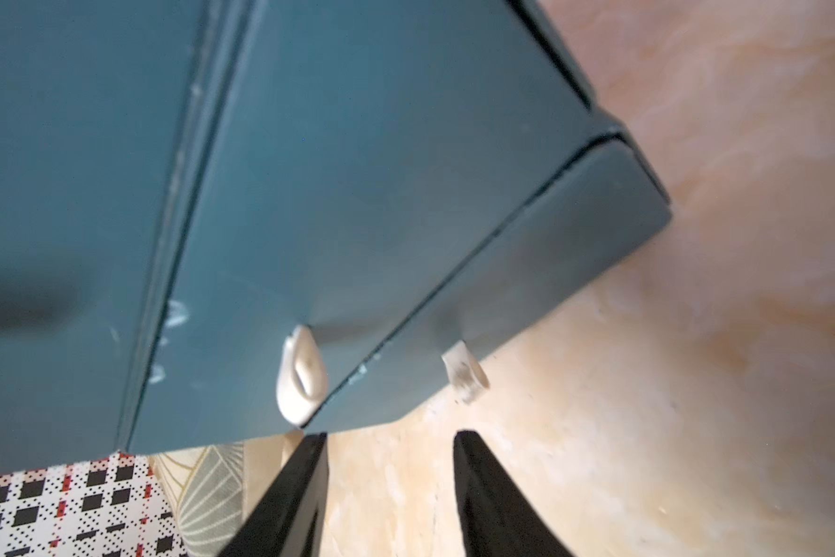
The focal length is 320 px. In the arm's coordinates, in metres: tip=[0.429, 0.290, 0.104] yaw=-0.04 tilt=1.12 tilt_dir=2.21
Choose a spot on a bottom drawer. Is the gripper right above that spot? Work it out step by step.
Bottom drawer: pixel (554, 262)
Where the gripper would land: (539, 435)
Offset right in the picture ~ 0.036 m
Offset up in the picture ~ 0.060 m
Picture right, in the arm's axes = (cos(yaw), sin(yaw)) = (cos(-0.04), sin(-0.04)) = (0.999, -0.040)
Picture up, in the arm's axes = (-sin(yaw), cos(yaw)) = (0.040, 0.999)
Move = offset right * picture right + offset up * picture up = 0.036 * (0.999, -0.040) + 0.060 * (0.040, 0.999) = (0.038, 0.059) m
Target = tip + move = (0.429, 0.290) + (0.038, 0.059) = (0.467, 0.349) m
Distance to move = sqrt(0.038**2 + 0.059**2) = 0.070 m
Lined up (within 0.02 m)? 0.070 >= 0.02, so no
